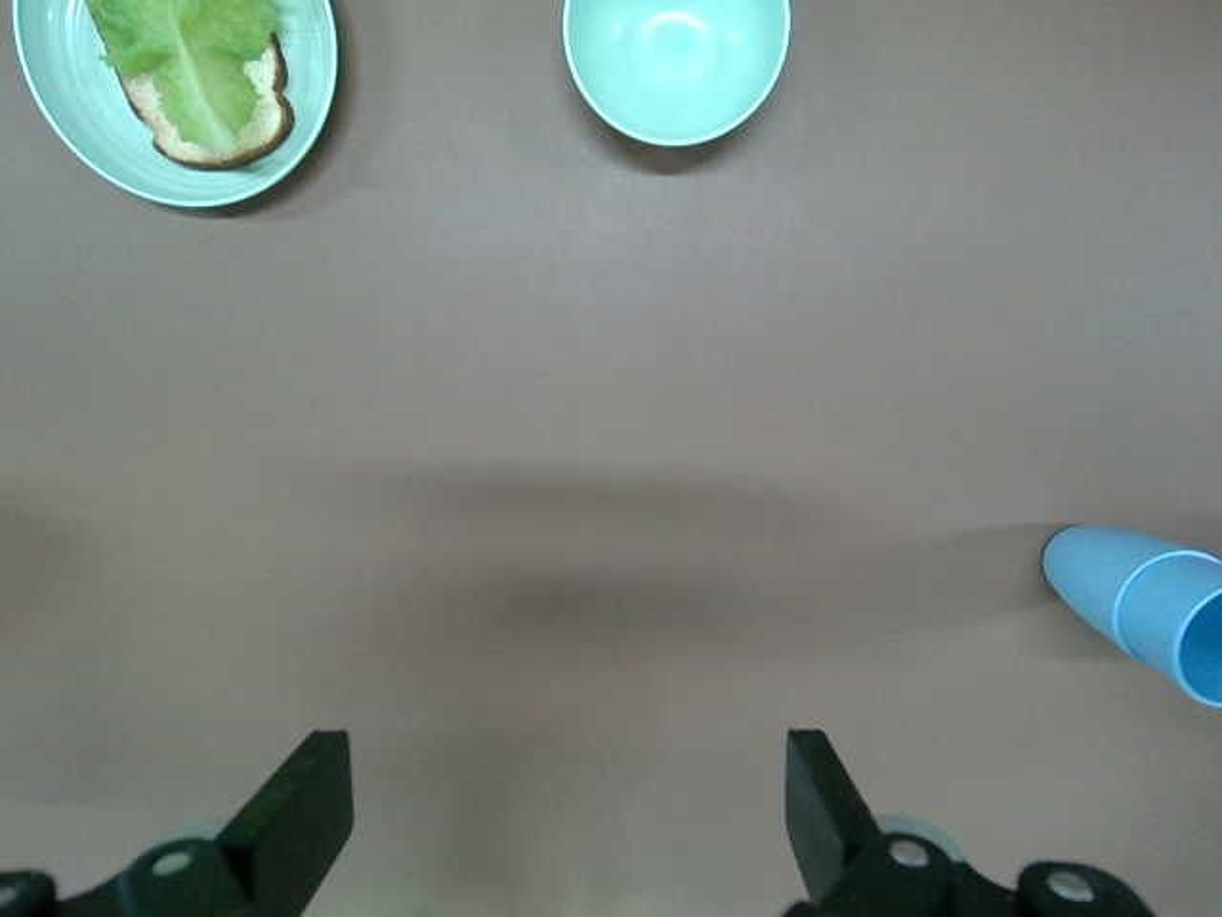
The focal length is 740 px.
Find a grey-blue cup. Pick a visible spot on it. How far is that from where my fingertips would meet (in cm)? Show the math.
Where the fingertips would meet: at (570, 746), depth ≈ 16.4 cm
Grey-blue cup: at (1148, 591), depth ≈ 44.7 cm
Forward = object depth − fingertip depth = 44.7 − 16.4 = 28.3 cm
Right of the fingertips ≈ 33.4 cm
Down from the fingertips ≈ 1.4 cm
Distance = √(forward² + right² + down²) = √(28.3² + 33.4² + 1.4²) = 43.8 cm
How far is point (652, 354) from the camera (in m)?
0.531
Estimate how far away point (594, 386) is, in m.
0.536
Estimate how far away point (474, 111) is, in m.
0.498
